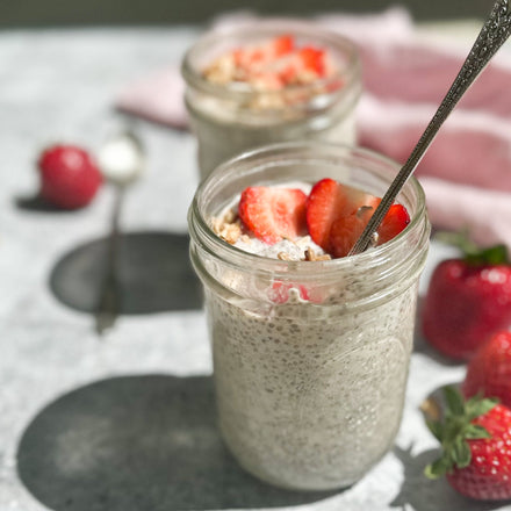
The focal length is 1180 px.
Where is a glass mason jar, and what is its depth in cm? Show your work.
Location: (310, 333)
Opposite edges: (303, 142), (314, 487)
Size in the image = sqrt((314 - 303)**2 + (487 - 142)**2) = 345 px
Actual size ~ 10.4 cm
Depth = focal length * actual size / size in the image = 1180 * 10.4 / 345 = 35.6 cm
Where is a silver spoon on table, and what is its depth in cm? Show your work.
Location: (121, 178)
Opposite edges: (105, 331), (126, 131)
Size in the image = sqrt((126 - 105)**2 + (331 - 131)**2) = 201 px
Actual size ~ 9.2 cm
Depth = focal length * actual size / size in the image = 1180 * 9.2 / 201 = 54.0 cm
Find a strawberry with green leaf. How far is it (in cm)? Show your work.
Location: (473, 297)
Opposite edges: (438, 350), (505, 247)
Size in the image = sqrt((505 - 438)**2 + (350 - 247)**2) = 123 px
Actual size ~ 4.4 cm
Depth = focal length * actual size / size in the image = 1180 * 4.4 / 123 = 42.2 cm
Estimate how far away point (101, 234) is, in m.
0.512
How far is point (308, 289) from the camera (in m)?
0.336
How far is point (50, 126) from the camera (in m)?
0.582
